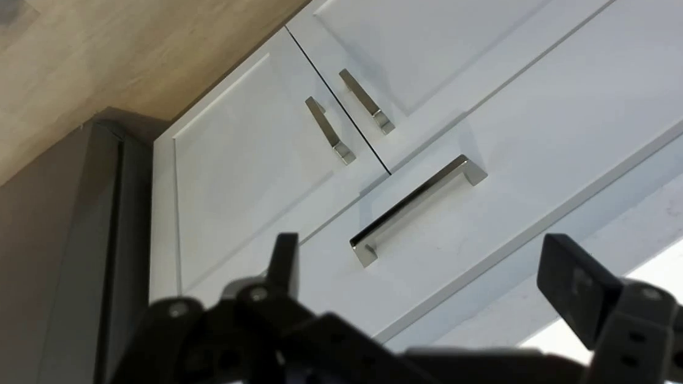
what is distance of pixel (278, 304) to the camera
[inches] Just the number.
4.3
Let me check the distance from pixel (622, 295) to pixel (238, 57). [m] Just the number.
1.030
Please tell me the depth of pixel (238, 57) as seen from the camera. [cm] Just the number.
103.9
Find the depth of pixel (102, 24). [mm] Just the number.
912
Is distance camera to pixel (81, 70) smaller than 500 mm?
No
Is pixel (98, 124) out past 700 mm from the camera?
Yes
